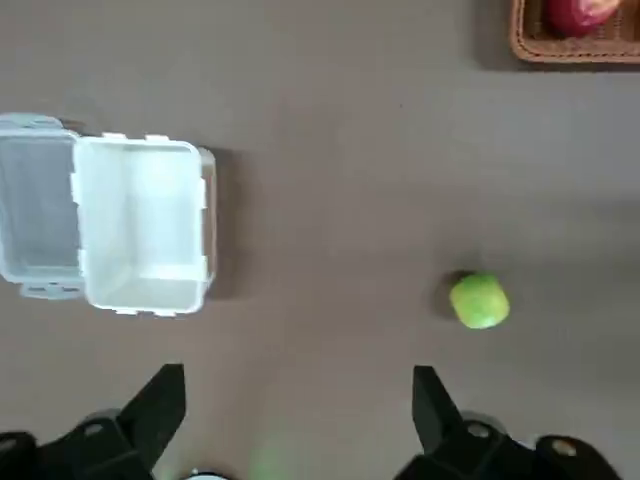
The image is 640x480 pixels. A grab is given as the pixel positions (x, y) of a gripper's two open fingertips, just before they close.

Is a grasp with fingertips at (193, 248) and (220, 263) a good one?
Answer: Yes

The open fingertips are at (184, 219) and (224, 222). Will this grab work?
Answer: Yes

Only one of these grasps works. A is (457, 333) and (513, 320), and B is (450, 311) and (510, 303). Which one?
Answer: B

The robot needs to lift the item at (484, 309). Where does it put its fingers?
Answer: [[455, 322], [500, 279]]

